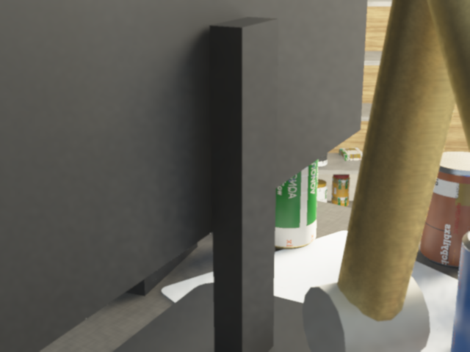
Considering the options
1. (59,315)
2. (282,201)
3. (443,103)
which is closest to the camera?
(443,103)

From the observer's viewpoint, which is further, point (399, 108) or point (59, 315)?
point (59, 315)

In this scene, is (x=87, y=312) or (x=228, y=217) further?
(x=228, y=217)

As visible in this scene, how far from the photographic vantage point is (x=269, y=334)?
598 mm

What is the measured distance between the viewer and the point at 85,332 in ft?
2.142

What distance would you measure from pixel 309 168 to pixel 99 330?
284mm

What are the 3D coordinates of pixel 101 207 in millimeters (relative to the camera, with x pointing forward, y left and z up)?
(417, 76, -18)

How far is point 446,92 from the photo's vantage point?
36.2 cm

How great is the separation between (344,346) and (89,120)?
19.7 cm

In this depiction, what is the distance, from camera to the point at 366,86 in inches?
152.39

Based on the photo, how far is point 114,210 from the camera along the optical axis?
42.8 centimetres

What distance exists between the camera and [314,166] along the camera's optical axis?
796 millimetres

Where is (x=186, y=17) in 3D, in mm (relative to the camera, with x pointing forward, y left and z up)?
(465, 31, 102)

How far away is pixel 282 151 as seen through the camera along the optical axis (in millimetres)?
630

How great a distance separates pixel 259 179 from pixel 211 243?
31.4 cm

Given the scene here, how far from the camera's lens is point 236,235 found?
527 millimetres

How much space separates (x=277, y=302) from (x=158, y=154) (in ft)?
0.888

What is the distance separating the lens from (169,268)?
2.496ft

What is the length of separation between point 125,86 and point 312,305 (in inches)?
7.08

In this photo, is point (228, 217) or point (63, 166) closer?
point (63, 166)

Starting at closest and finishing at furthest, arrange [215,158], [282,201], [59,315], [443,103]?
[443,103] → [59,315] → [215,158] → [282,201]

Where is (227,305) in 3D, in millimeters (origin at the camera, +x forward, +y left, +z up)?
(550, 6, -98)

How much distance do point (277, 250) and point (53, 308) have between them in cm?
44.9
